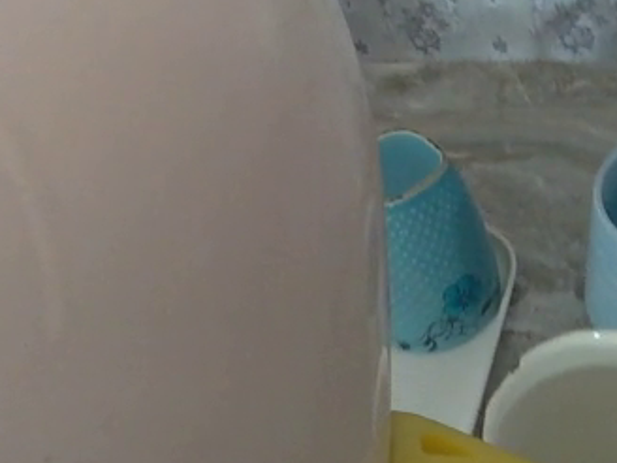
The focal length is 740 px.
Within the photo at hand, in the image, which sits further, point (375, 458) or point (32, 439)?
point (375, 458)

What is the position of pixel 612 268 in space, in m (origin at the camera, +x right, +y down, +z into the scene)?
(0.139, 0.016, 0.334)

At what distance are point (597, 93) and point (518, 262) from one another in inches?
6.38

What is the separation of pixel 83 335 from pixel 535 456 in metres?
0.243

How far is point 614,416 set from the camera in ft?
0.890

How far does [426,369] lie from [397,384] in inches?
0.67

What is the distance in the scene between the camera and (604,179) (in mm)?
345

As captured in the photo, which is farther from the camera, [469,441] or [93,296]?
[469,441]

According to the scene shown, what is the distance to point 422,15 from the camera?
56.3 centimetres

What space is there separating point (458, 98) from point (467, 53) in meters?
0.049

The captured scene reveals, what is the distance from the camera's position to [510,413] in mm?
259

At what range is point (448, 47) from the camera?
57.6cm

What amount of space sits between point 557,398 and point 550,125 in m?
0.281

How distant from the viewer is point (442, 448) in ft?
0.271

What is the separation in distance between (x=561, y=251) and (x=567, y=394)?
176mm

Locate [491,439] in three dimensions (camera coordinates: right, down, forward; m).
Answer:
(0.061, 0.069, 0.248)

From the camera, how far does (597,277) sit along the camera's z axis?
356 mm

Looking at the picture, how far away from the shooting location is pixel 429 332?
39.0 cm

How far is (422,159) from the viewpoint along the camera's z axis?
0.358 meters

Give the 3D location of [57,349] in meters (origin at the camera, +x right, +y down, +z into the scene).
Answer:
(-0.019, 0.009, 0.058)

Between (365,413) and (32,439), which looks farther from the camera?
(365,413)
